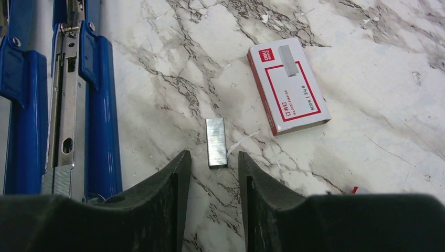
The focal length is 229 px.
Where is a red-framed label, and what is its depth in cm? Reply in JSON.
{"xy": [288, 85], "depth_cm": 16.0}
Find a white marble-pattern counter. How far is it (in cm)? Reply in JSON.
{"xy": [367, 173], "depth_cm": 15.2}
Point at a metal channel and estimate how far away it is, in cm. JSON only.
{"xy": [81, 126], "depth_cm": 13.6}
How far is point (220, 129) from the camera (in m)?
0.16
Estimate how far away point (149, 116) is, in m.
0.16
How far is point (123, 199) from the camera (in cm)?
7.1
